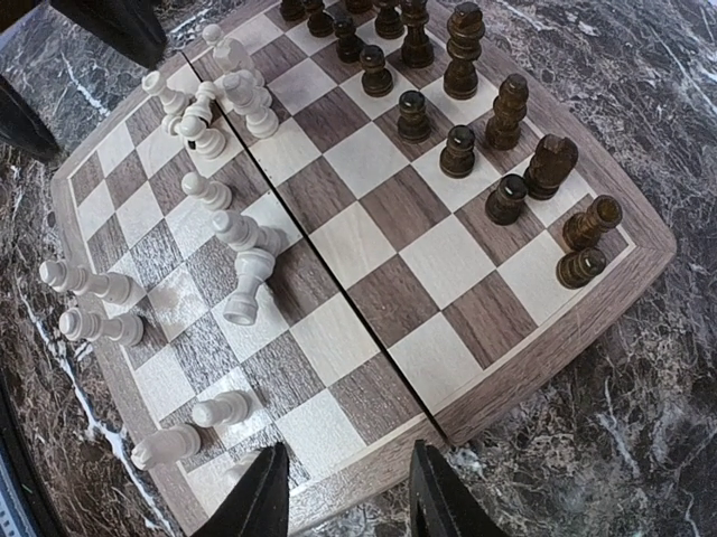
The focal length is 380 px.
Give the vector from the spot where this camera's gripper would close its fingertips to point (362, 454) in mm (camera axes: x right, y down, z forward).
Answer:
(6, 26, 55)

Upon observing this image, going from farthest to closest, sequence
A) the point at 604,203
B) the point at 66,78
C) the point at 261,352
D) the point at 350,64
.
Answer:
the point at 66,78, the point at 350,64, the point at 261,352, the point at 604,203

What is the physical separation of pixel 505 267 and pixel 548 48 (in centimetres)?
15.9

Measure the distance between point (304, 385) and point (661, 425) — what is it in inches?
7.34

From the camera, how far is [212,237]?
0.184 metres

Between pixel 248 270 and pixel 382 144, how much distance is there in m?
0.085

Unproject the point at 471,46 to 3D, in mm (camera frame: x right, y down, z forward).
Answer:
(51, -93, 136)

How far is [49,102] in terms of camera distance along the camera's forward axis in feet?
0.962

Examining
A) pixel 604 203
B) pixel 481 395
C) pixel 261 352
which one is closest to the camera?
pixel 604 203

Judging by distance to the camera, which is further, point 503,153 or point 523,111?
point 503,153

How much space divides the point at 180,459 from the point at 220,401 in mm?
51

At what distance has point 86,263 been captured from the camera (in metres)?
0.202

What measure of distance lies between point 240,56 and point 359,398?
174 mm

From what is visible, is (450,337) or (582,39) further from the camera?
(582,39)

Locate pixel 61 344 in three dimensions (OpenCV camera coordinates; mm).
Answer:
(-212, 55, 226)

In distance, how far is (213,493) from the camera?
0.159 meters

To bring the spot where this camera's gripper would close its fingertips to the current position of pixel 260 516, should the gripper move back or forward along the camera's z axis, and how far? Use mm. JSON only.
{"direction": "back", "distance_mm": 25}

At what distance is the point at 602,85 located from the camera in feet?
0.600

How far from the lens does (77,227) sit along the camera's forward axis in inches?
8.25

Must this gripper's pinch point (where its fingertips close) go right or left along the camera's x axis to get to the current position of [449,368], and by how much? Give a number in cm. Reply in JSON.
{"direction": "right", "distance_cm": 4.1}

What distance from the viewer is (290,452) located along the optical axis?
155 millimetres

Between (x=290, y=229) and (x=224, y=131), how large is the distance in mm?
74

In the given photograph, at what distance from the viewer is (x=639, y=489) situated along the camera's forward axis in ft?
0.453

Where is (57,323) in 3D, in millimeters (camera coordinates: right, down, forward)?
(-218, 41, 230)

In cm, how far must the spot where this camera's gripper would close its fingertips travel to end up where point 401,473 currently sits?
6.5

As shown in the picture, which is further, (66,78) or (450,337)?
(66,78)

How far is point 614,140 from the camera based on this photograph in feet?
0.577
